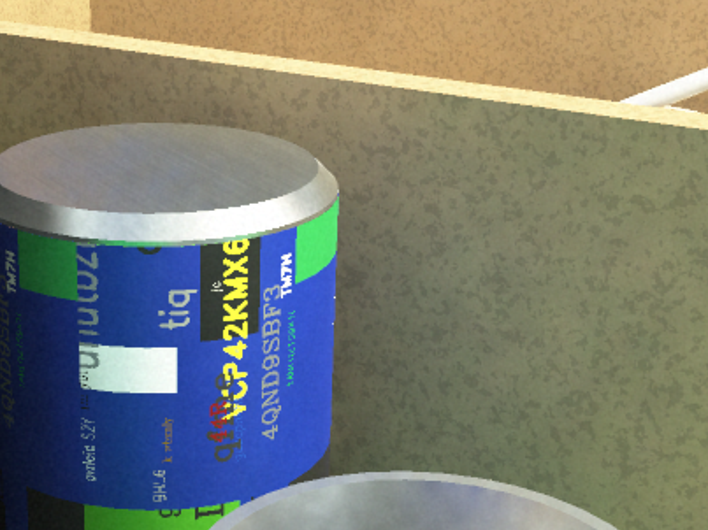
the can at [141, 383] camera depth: 29.6cm.
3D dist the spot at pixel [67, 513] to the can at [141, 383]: 3.4cm.
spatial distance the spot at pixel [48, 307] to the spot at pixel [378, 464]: 11.0cm.
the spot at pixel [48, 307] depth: 29.5cm.
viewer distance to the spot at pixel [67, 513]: 30.8cm.
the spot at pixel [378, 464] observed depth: 37.6cm.
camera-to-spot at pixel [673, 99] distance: 52.2cm.
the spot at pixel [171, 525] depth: 30.7cm.
